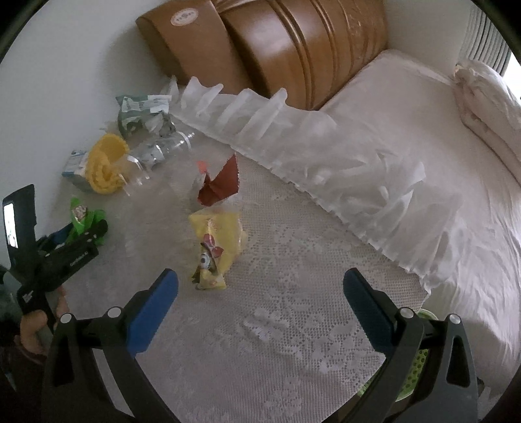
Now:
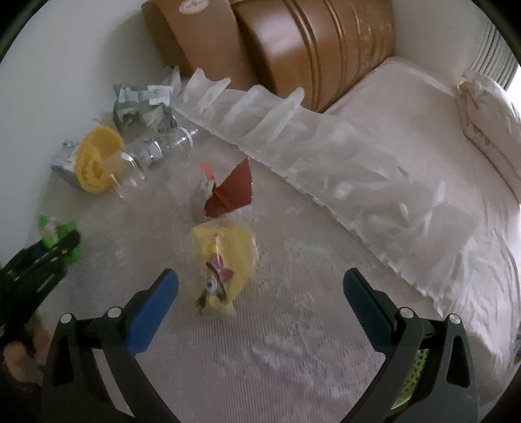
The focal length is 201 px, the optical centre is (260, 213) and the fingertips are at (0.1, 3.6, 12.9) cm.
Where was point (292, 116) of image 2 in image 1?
[277, 114]
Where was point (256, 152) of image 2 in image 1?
[246, 149]
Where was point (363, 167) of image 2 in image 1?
[343, 155]
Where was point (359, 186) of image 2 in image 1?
[338, 172]
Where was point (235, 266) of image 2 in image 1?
[225, 244]
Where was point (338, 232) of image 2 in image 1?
[320, 214]
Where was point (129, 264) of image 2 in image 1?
[137, 254]
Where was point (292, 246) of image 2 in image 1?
[277, 228]
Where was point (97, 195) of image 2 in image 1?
[107, 195]
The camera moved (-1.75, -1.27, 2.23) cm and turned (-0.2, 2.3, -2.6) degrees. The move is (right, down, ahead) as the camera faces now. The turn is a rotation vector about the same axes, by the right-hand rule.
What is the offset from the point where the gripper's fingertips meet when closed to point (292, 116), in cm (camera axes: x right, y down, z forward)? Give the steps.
Same point in image 1: (277, 114)
Lens distortion: small
Without the rotation = (277, 114) rotated by (0.2, -2.3, 2.6) degrees = (273, 114)
Parallax in x = 273 − 292 = -19 px
Pixels from centre = 273 − 260 = 13 px
Depth = (focal length × move right − pixels from centre × move ahead) / parallax = (201 × (-1.75) − 13 × 2.23) / (-19) = (-351.75 − 28.99) / (-19) = -380.74 / (-19) = 20.0 cm
Right of the camera ≈ 3.6 cm
Down from the camera ≈ -10.6 cm
From the fingertips = (right, down, depth) − fingertips = (3.6, -10.6, 20.0) − (0.1, 3.6, 12.9) = (3.5, -14.2, 7.1) cm
Between the fingers? no
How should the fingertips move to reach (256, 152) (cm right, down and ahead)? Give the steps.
Same point in image 1: (246, 149)
Lens distortion: too large to triangulate
Depth by eye ≈ 19.0 cm
Right of the camera ≈ -0.4 cm
Down from the camera ≈ -6.0 cm
From the fingertips = (right, down, depth) − fingertips = (-0.4, -6.0, 19.0) − (0.1, 3.6, 12.9) = (-0.5, -9.6, 6.1) cm
Between the fingers? no
